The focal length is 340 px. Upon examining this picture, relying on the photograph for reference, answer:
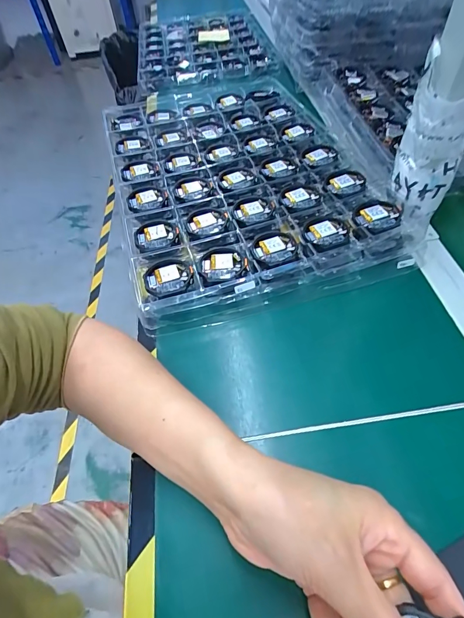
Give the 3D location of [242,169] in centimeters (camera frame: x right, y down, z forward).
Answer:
(1.4, -18.7, 46.0)

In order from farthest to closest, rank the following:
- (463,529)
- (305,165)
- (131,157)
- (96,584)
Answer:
(131,157), (305,165), (96,584), (463,529)

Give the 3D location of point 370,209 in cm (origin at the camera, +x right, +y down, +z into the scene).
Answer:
(15.0, -10.8, 37.5)

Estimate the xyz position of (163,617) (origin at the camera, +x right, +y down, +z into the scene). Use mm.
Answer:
(-42, 188, 211)

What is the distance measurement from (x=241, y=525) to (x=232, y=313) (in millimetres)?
193

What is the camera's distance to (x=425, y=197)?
14.51 inches

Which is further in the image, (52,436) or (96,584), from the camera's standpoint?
(52,436)

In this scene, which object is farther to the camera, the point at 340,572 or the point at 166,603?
the point at 166,603

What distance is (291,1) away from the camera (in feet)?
2.14

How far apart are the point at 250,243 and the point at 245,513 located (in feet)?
0.88

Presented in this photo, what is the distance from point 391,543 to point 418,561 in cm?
1.4

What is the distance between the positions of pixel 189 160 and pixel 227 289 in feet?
0.83

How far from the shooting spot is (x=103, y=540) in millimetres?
368

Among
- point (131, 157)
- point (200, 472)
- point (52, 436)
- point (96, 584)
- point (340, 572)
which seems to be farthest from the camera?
point (52, 436)

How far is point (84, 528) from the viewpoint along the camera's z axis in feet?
1.24

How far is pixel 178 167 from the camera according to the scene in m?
0.47

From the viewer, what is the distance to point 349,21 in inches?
22.06

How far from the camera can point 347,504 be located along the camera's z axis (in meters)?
0.17

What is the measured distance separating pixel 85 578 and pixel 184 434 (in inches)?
8.96

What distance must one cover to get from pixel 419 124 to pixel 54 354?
1.256ft

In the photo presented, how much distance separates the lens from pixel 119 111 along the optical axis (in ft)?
1.94

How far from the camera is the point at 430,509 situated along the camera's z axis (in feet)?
0.77
